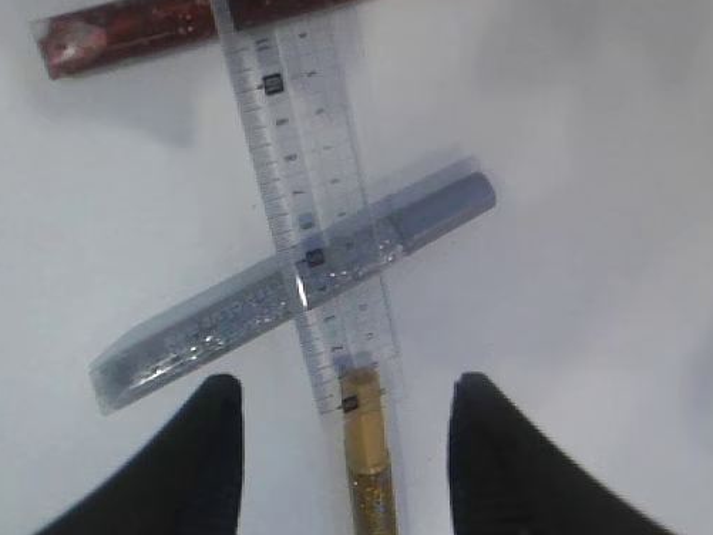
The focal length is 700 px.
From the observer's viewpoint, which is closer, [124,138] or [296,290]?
[124,138]

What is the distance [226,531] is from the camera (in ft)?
0.35

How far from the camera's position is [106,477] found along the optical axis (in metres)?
0.21

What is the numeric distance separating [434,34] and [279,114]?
52 mm

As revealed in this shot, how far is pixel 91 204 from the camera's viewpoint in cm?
18.8

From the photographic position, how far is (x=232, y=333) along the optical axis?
0.677 feet

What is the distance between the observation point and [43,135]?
0.18 metres

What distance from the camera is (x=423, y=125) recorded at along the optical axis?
0.693ft

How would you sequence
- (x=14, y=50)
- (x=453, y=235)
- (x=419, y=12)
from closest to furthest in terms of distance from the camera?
(x=14, y=50) → (x=419, y=12) → (x=453, y=235)

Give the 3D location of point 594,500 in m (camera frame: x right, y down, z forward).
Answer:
(0.027, 0.026, 0.082)

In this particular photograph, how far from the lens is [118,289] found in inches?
7.77

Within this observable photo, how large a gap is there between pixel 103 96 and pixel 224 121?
0.03m

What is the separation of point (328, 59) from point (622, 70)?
9.9 centimetres

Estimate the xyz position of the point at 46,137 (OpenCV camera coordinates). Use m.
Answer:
(-0.080, -0.034, 0.178)

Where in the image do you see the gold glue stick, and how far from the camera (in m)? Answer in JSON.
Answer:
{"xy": [370, 491], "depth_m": 0.236}

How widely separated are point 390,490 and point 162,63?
0.15 metres

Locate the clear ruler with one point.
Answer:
(298,189)

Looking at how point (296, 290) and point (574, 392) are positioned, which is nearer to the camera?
point (296, 290)

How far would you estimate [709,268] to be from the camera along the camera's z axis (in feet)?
0.87

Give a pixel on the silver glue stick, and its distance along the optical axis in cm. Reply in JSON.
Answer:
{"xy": [292, 290], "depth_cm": 20.6}
